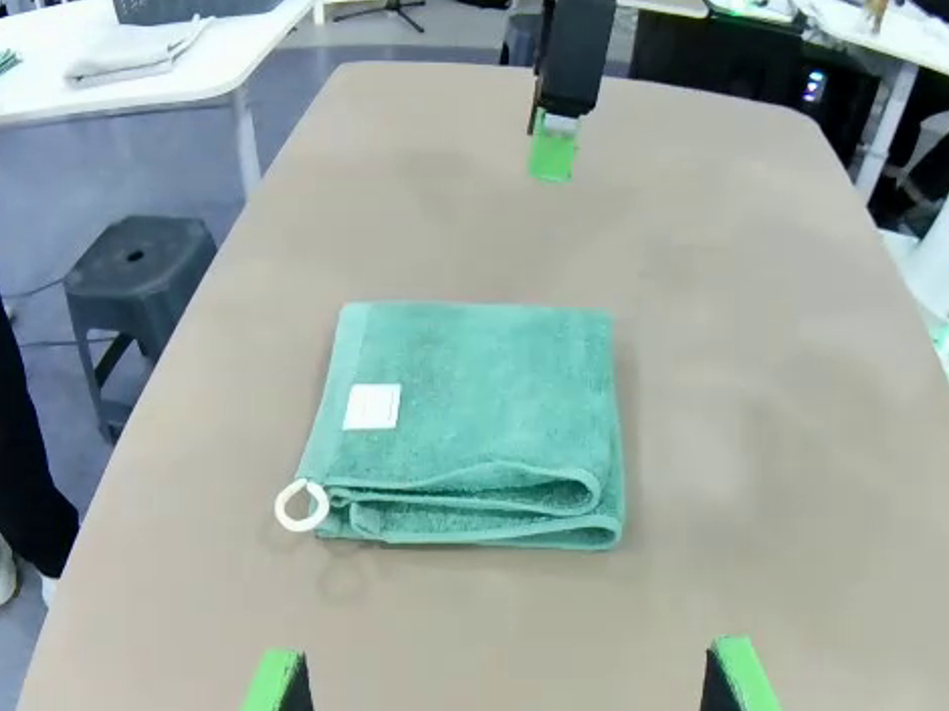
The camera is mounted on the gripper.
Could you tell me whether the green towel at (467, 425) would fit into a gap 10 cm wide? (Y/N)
N
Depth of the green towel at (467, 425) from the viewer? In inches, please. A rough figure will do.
17 in
